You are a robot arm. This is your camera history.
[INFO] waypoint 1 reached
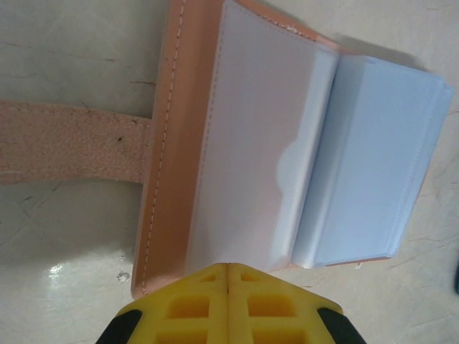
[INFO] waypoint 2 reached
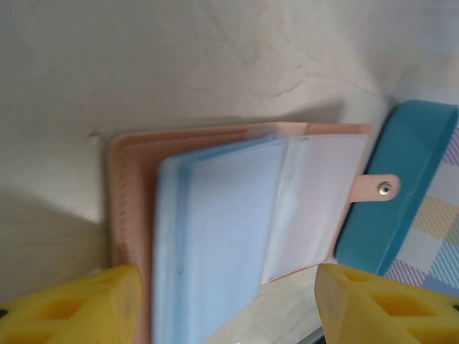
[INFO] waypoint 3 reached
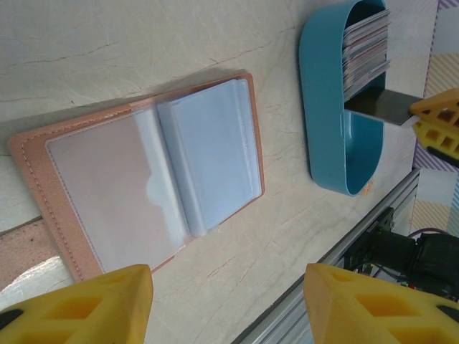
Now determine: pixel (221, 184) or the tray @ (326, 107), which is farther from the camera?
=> the tray @ (326, 107)
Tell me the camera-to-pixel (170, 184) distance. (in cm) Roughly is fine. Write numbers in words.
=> eighteen centimetres
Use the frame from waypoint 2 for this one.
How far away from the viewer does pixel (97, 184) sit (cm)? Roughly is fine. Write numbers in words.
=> eight centimetres
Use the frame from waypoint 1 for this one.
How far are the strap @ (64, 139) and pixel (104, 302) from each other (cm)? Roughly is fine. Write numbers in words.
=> six centimetres
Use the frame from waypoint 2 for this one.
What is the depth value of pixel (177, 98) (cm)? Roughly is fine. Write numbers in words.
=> nine centimetres
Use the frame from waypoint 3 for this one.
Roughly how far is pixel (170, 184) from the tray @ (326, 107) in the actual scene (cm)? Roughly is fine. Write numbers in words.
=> fifteen centimetres
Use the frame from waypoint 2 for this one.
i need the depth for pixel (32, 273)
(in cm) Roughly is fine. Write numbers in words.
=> eight centimetres
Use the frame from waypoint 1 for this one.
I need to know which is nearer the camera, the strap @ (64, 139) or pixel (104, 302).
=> the strap @ (64, 139)
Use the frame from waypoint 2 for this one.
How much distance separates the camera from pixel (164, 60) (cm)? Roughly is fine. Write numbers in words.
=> nine centimetres
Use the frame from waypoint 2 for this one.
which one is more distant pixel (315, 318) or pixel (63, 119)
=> pixel (315, 318)
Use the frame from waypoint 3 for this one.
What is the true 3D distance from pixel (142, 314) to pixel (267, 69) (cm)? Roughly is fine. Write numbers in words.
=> twenty centimetres
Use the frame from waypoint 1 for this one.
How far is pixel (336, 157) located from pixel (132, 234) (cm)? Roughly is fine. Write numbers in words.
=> nine centimetres
